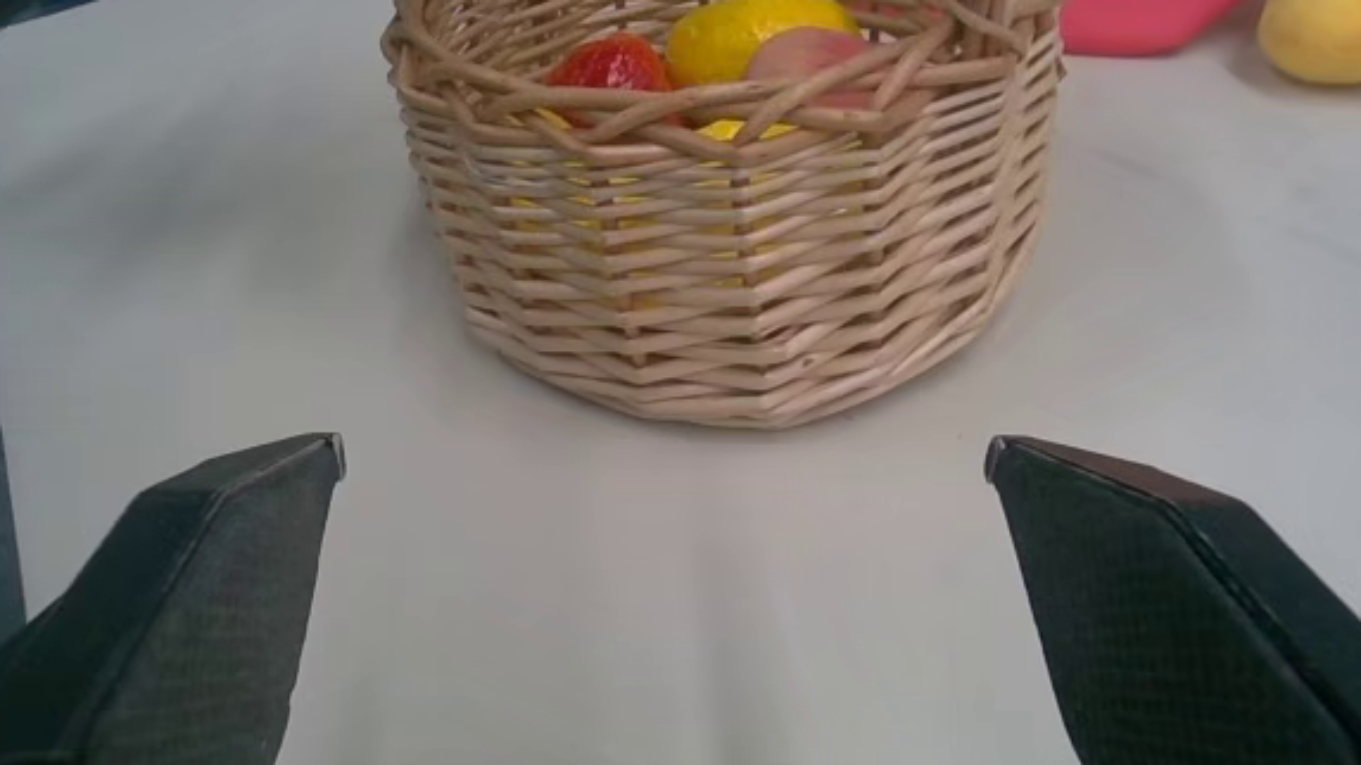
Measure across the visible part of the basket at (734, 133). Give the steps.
Physical size ≈ 16.5 cm
Edge pixels: (408, 138), (1052, 129)
Size in the image = √((1052 - 408)² + (138 - 129)²) = 644 px
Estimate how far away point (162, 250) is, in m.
0.406
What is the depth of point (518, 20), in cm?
34.0
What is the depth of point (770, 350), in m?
0.225
